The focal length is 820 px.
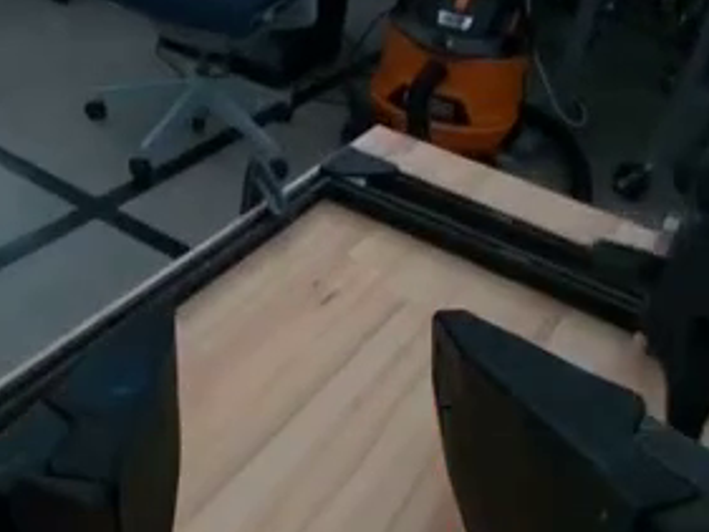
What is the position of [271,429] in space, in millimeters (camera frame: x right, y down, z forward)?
(-57, 110, 557)

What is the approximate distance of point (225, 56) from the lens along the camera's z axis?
9.379 feet

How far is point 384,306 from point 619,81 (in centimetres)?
326.8

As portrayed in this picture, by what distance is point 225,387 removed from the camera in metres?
0.58

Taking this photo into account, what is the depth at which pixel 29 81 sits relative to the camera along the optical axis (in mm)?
2820

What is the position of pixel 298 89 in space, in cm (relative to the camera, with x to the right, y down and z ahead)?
(-21.4, -67.4, 307.8)

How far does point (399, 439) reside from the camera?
573mm

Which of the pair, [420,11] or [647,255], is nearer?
[647,255]

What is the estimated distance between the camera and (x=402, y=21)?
2.69m

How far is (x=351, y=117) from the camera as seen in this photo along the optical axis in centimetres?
298.5

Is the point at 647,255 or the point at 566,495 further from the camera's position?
the point at 647,255

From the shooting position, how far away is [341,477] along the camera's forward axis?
53.6 cm

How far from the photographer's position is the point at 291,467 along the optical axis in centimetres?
53.4

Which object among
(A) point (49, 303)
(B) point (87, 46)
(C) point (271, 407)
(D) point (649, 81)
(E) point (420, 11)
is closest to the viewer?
(C) point (271, 407)

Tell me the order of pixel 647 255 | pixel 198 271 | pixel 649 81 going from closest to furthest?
1. pixel 647 255
2. pixel 198 271
3. pixel 649 81

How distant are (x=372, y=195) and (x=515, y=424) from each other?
0.73 metres

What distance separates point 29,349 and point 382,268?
50.44 inches

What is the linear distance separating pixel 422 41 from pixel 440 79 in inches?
5.25

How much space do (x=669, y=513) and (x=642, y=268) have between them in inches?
15.15

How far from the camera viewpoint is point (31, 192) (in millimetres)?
2259

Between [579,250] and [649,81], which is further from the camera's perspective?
[649,81]

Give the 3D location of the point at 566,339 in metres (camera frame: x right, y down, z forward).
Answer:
(0.173, 0.059, 0.700)

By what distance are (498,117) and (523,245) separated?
2028mm
